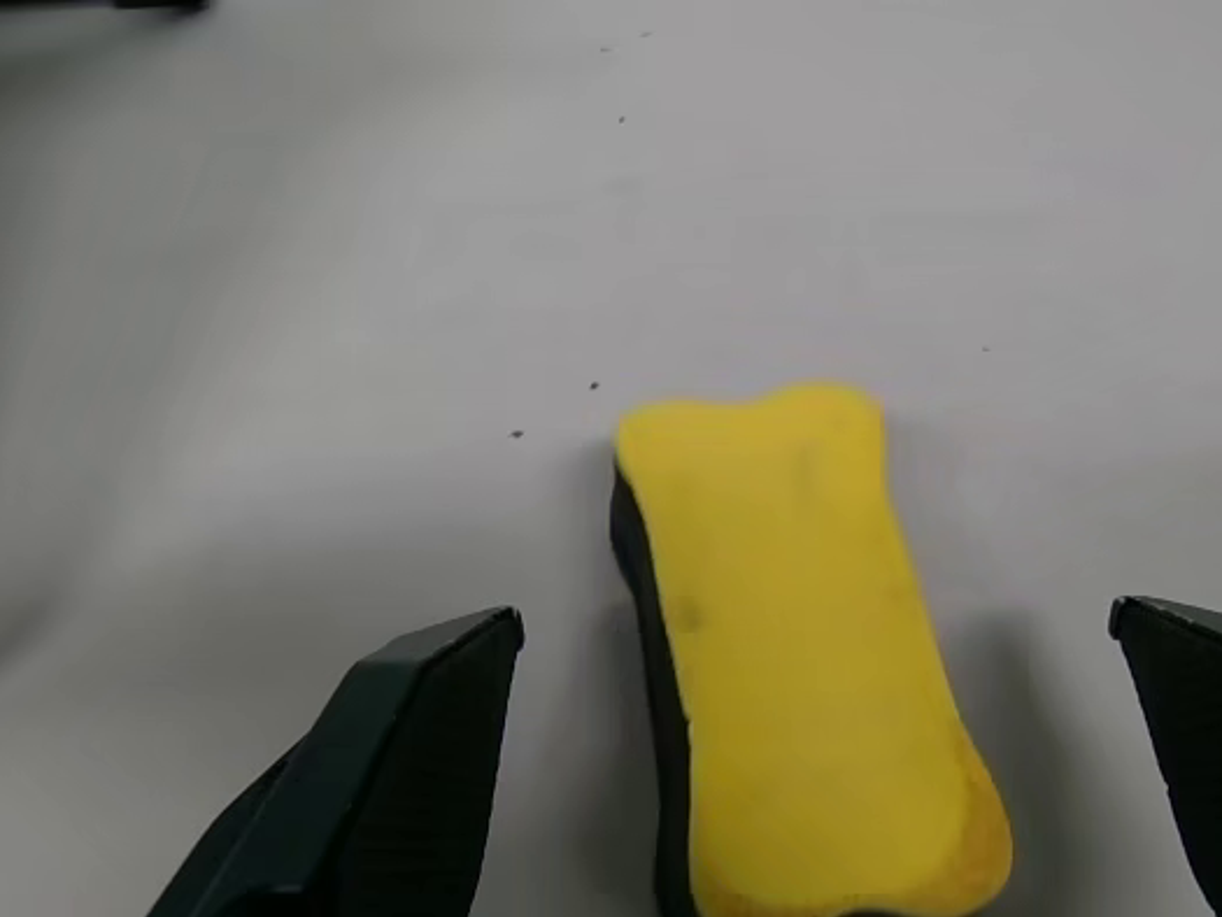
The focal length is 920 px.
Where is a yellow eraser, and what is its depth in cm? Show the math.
Pixel: (827, 790)
Opposite edges: (650, 691), (939, 654)
Apparent span = sqrt((939 - 650)^2 + (691 - 654)^2) = 291 px
Real span: about 3.4 cm
Depth = focal length * real span / apparent span = 920 * 3.4 / 291 = 10.7 cm
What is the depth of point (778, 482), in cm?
12.1
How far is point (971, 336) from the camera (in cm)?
16.1
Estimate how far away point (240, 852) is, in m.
0.060
